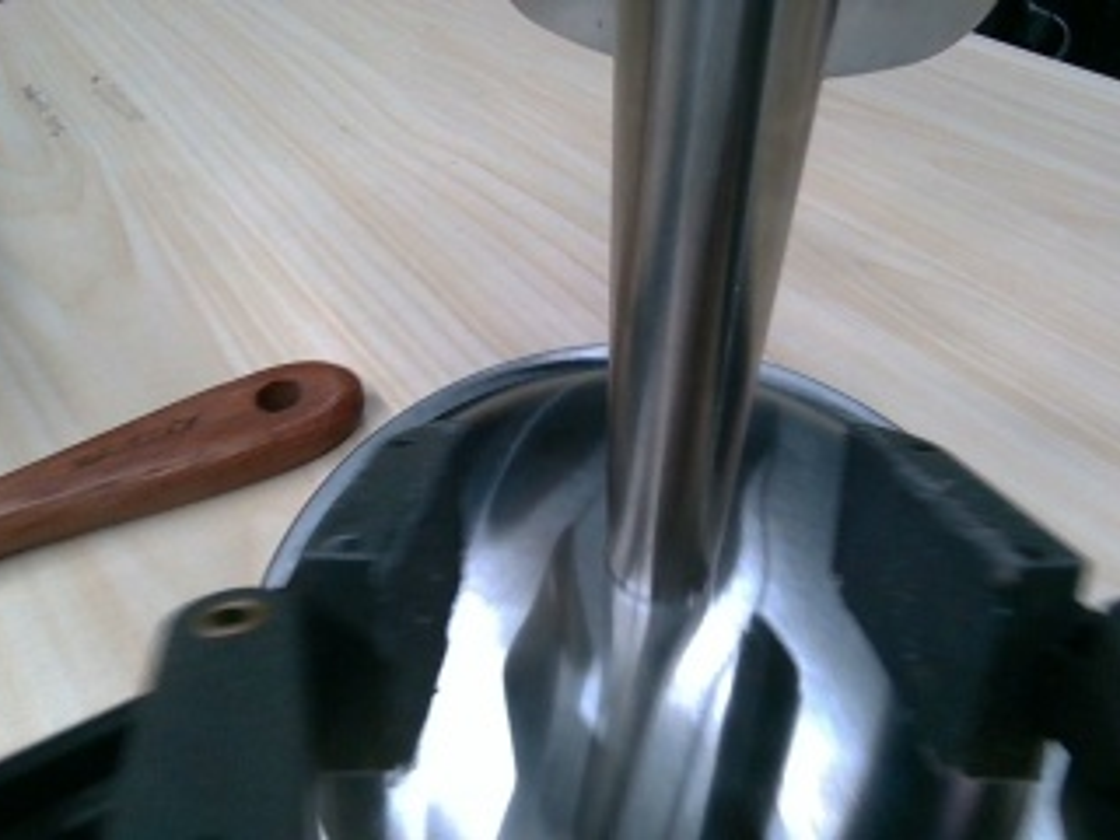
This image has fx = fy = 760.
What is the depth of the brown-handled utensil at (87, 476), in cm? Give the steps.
Physical size ≈ 1.7 cm
Opposite edges: (76, 444), (104, 523)
Size in the image = sqrt((104 - 76)^2 + (523 - 444)^2) = 84 px
Depth = focal length * physical size / size in the image = 760 * 1.7 / 84 = 15.4 cm
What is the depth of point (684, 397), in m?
0.082
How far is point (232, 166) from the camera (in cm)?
25.6
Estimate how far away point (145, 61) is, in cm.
31.4
